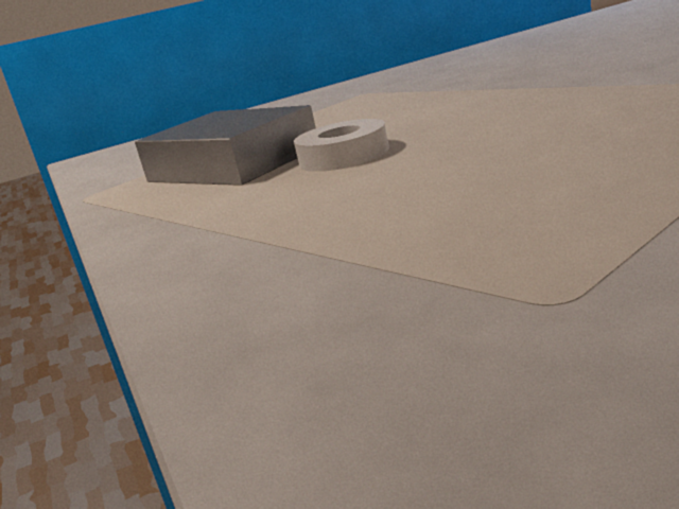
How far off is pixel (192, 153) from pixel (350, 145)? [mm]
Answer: 124 millimeters
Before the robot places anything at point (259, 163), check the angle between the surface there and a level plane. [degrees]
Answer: 90°
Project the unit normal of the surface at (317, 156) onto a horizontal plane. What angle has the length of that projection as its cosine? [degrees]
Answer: 0°
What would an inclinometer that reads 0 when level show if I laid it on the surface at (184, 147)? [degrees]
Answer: 90°
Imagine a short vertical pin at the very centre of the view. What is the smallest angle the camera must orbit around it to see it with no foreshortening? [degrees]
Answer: 21°
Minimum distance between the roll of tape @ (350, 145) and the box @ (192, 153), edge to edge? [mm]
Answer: 9 millimeters
